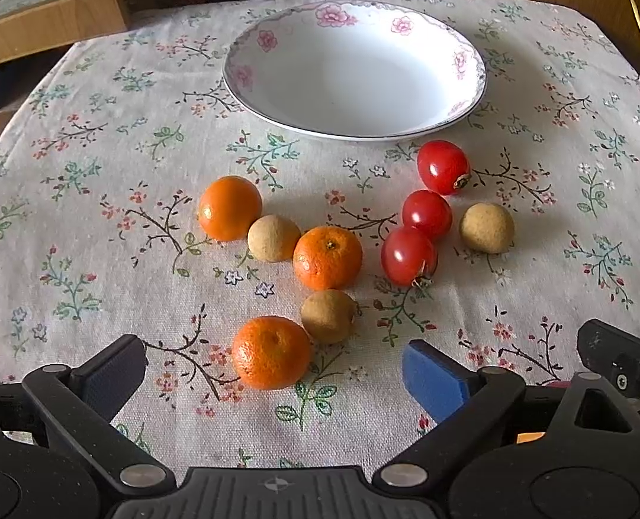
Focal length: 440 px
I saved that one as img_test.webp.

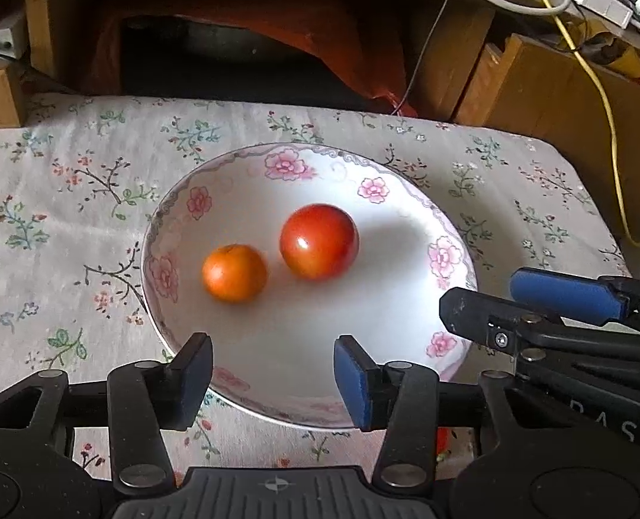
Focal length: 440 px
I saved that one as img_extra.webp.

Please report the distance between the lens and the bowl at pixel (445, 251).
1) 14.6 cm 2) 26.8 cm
2)
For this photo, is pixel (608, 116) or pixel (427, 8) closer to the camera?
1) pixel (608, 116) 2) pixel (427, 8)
1)
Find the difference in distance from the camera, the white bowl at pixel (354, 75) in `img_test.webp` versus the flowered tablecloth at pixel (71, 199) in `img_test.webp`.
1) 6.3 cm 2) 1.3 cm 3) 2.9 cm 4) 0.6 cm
1)
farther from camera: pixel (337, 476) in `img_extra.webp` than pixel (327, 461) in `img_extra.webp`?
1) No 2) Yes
1)
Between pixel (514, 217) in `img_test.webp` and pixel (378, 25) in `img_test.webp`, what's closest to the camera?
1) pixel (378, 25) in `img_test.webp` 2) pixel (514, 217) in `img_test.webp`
2)
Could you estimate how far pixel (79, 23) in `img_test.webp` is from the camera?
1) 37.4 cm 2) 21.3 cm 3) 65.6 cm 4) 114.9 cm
1)
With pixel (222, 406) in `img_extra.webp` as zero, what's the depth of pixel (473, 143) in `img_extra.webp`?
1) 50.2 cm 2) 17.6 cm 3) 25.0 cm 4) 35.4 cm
2)
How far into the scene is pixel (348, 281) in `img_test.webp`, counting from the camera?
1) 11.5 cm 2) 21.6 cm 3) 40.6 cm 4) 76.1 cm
2)
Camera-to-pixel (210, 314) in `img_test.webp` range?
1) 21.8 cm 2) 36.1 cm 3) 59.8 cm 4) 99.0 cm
1)
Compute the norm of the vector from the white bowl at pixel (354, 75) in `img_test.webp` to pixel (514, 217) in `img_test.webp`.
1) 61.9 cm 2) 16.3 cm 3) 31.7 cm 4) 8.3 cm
2)
